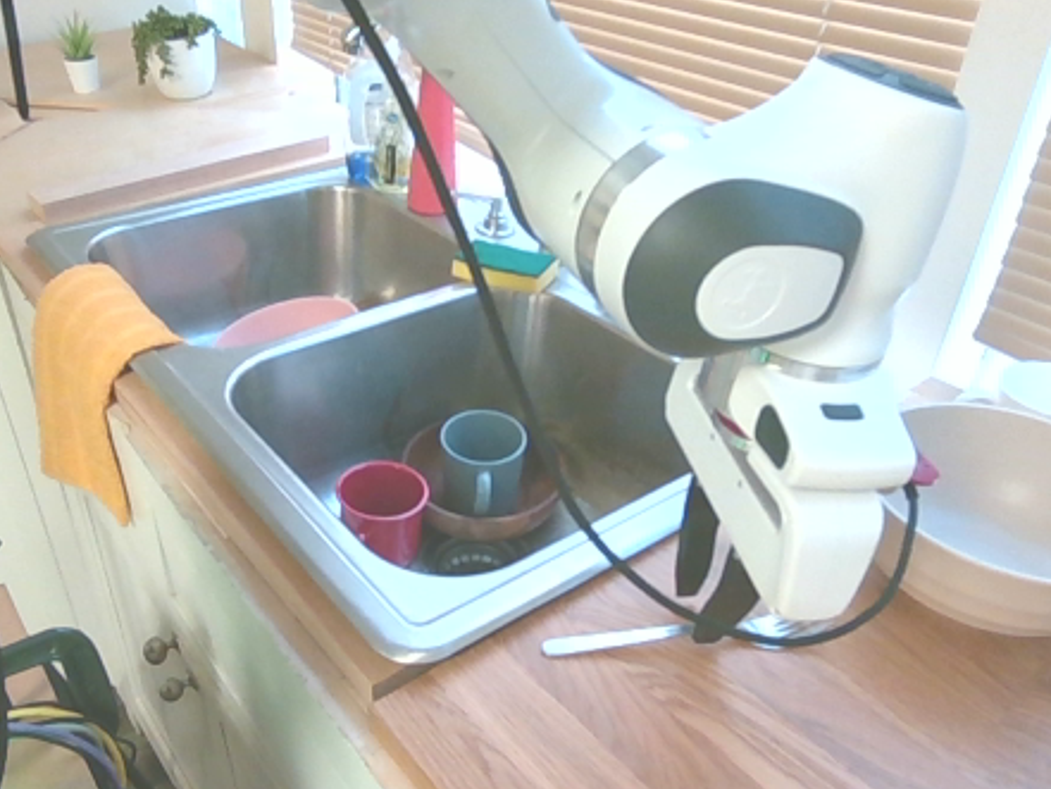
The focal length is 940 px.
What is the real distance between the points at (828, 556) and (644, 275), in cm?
17.5
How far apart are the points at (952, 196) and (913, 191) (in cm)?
2.8
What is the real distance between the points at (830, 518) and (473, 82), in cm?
26.7
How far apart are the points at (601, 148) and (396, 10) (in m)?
0.11
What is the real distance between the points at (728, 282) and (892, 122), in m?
0.10
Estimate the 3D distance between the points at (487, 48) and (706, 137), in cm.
10.6
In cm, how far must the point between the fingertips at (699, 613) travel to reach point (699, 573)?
2.8
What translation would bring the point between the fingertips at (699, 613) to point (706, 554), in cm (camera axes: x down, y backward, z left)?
-3.9, -0.1, -0.5
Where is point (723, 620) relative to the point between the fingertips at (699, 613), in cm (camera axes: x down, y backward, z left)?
-0.4, 4.7, -0.1
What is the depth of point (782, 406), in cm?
45.7
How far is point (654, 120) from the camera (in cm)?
42.7
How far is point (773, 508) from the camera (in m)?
0.49
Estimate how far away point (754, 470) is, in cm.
51.2
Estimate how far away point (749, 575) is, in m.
0.54
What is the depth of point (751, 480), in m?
0.51
